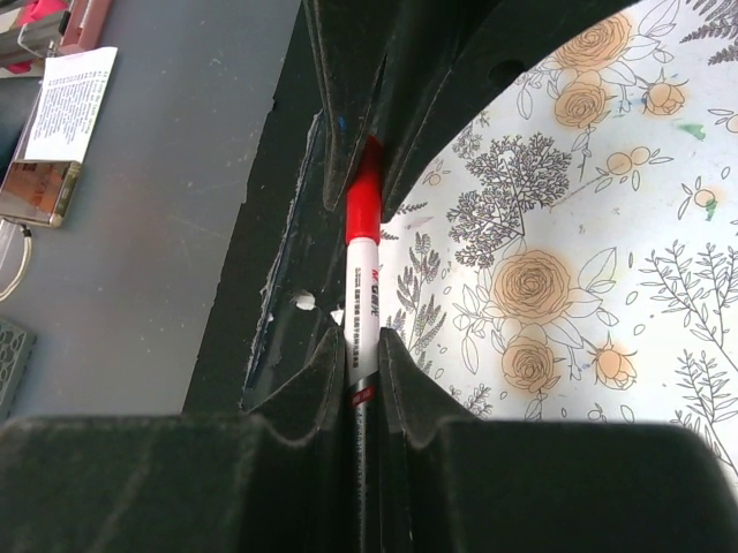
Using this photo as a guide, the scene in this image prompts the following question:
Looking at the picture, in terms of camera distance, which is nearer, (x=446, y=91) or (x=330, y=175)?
(x=446, y=91)

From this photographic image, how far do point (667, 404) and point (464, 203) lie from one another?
0.476 feet

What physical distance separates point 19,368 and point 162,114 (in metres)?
0.30

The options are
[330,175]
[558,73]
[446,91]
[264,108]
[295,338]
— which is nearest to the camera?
[446,91]

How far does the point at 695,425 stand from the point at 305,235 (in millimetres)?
248

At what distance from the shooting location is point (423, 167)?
14.1cm

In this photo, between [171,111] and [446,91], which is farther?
[171,111]

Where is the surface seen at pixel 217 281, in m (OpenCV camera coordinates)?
(-0.120, 0.000, 0.356)

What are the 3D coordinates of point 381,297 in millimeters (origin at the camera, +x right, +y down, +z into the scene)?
(7, 10, 282)

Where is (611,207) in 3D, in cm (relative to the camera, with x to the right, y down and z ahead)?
(12.4, -3.8, 23.0)

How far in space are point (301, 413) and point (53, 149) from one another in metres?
0.62

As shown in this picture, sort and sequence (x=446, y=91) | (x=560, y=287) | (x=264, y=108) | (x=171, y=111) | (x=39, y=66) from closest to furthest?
1. (x=446, y=91)
2. (x=560, y=287)
3. (x=264, y=108)
4. (x=171, y=111)
5. (x=39, y=66)

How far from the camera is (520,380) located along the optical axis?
232 millimetres

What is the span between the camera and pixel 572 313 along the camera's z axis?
0.747ft

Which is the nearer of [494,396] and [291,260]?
[494,396]

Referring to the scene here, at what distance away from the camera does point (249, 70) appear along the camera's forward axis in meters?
0.40

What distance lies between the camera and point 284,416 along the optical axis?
0.08 metres

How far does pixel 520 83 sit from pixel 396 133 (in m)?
0.17

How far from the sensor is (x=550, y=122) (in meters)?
0.26

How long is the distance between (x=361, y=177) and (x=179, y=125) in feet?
1.16

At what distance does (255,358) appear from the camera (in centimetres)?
32.0

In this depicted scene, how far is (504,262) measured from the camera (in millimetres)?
250

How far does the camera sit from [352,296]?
133 mm
